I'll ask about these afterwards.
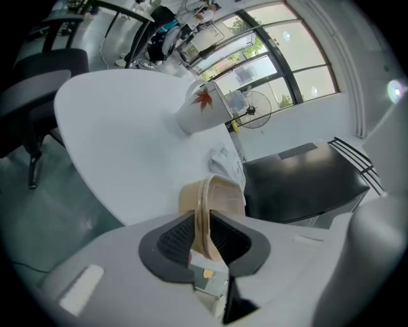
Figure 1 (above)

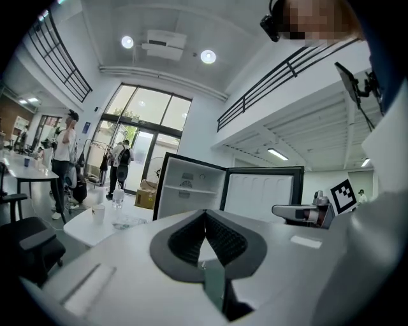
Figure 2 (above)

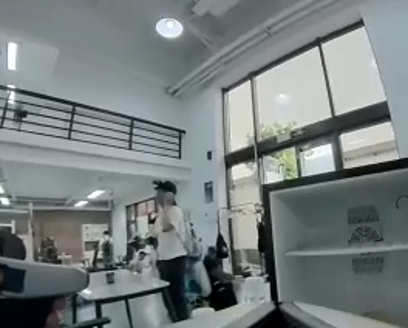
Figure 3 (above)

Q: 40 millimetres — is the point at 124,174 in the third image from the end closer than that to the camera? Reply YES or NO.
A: NO
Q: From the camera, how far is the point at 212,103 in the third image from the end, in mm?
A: 136 millimetres
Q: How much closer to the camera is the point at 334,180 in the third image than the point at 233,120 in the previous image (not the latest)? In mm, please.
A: 2179 millimetres
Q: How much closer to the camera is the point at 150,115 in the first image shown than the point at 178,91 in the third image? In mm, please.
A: 5596 millimetres
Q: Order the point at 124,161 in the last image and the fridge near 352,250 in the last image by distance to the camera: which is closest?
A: The fridge near 352,250 in the last image
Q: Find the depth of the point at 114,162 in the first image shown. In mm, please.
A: 79 millimetres
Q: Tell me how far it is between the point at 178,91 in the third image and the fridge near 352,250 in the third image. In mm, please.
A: 5719 millimetres
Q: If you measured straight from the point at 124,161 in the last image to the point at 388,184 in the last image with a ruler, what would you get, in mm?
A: 4980 millimetres
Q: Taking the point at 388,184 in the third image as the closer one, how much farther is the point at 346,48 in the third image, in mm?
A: 2825 millimetres
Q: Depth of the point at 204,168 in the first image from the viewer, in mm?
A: 218 millimetres
